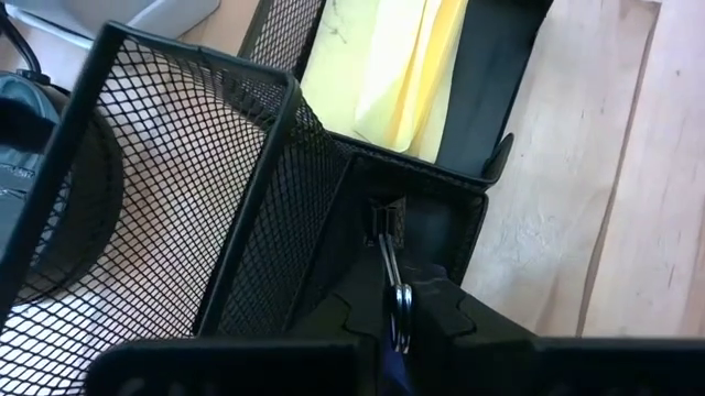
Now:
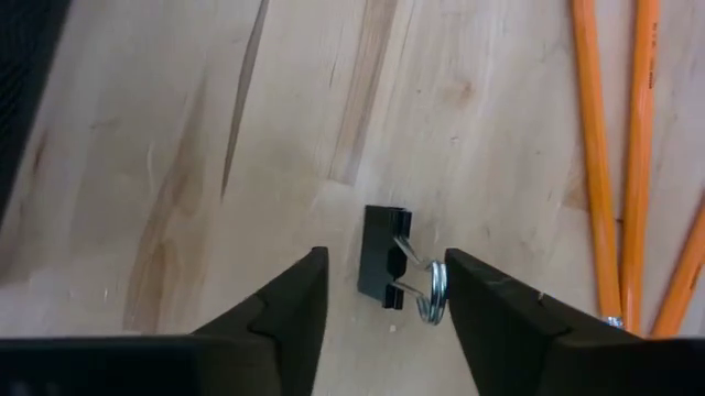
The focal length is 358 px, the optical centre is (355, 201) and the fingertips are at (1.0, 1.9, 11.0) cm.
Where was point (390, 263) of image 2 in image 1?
out of view
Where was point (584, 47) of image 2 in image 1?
out of view
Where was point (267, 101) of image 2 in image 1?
[610, 299]
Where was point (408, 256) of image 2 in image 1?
out of view
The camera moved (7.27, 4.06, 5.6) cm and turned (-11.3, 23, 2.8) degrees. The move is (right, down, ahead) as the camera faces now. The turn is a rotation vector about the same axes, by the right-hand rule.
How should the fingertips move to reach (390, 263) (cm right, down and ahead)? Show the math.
In image 1: out of view, so can't triangulate
Depth by eye ≈ 11.9 cm
Right of the camera = (x - centre x) * depth / focal length = (390 - 355) * 11.9 / 358 = 1.2 cm
Down from the camera = (y - centre y) * depth / focal length = (263 - 201) * 11.9 / 358 = 2.1 cm
Offset = (right, down, depth) - fingertips = (1.2, 2.1, 11.9) - (1.0, 1.9, 11.0) = (0.2, 0.2, 0.9) cm
Between the fingers? maybe
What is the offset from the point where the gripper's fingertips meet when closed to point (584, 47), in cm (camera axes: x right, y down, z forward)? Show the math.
In image 1: out of view, so can't triangulate
Depth by eye ≈ 14.4 cm
Right of the camera = (x - centre x) * depth / focal length = (584 - 355) * 14.4 / 358 = 9.2 cm
Down from the camera = (y - centre y) * depth / focal length = (47 - 201) * 14.4 / 358 = -6.2 cm
Offset = (right, down, depth) - fingertips = (9.2, -6.2, 14.4) - (1.0, 1.9, 11.0) = (8.2, -8.1, 3.4) cm
Between the fingers? no
